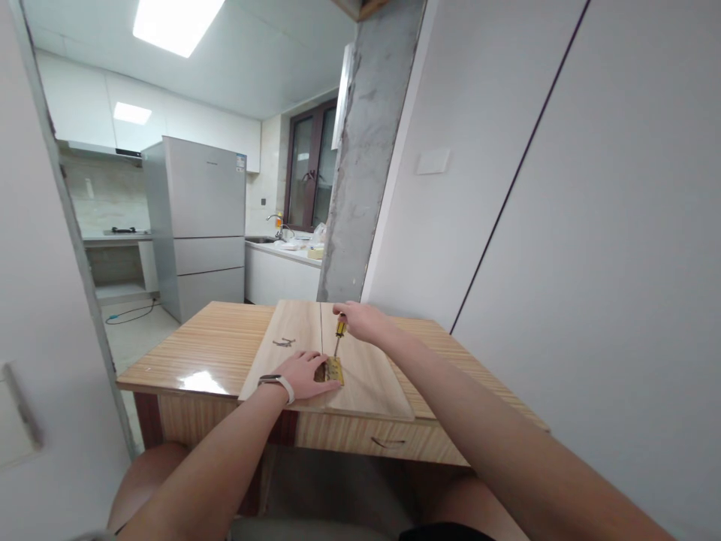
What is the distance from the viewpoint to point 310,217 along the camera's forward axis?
91.31 inches

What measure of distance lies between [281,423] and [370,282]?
2.404ft

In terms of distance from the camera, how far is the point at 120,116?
5.974 ft

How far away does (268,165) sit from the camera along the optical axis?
2.27 m

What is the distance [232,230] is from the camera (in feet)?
5.09

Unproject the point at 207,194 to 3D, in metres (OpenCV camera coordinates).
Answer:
(-0.997, -0.680, 1.347)

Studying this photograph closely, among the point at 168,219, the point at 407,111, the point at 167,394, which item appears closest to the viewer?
the point at 167,394

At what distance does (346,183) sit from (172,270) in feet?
4.76

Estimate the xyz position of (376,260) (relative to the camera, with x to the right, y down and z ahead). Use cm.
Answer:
(6.3, -5.8, 105.1)

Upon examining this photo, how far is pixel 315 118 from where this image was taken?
6.269 ft

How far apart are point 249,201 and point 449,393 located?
9.882ft

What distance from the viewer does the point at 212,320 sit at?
2.259 feet

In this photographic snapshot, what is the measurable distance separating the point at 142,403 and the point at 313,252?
3.708 ft

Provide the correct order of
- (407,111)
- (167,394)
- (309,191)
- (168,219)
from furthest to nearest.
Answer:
(309,191)
(168,219)
(407,111)
(167,394)

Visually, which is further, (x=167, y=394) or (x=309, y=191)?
(x=309, y=191)

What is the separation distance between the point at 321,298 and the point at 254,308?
1.591 ft

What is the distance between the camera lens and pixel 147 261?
176.1 cm

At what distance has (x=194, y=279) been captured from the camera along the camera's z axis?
153.0 centimetres

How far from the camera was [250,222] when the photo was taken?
2694mm

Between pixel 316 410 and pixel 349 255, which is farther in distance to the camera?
pixel 349 255

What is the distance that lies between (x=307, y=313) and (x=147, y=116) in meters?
3.05

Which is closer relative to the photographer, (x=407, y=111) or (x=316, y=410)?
(x=316, y=410)

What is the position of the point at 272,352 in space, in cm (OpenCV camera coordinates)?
(-22.3, 28.3, 57.4)
